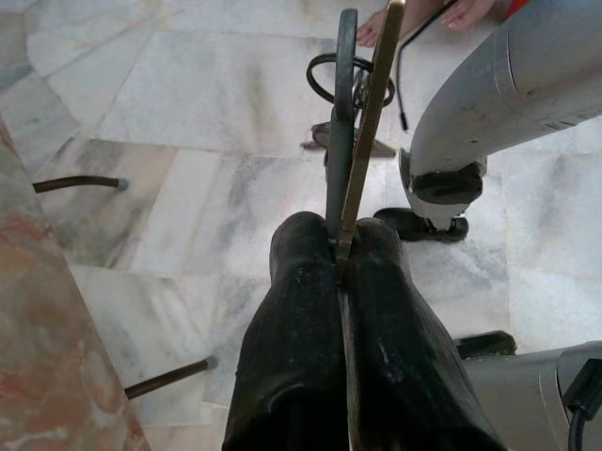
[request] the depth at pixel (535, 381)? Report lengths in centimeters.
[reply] Pixel (535, 381) appears at a camera distance of 26.8cm.
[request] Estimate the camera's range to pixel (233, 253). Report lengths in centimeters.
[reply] Seen from the camera, pixel (233, 253) lies at a depth of 82.1cm.
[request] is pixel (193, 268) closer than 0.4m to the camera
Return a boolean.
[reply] False
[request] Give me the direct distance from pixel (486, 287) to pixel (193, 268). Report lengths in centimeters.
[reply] A string stretched from pixel (486, 287) to pixel (193, 268) would measure 60.3cm.
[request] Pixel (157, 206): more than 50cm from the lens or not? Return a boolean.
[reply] True
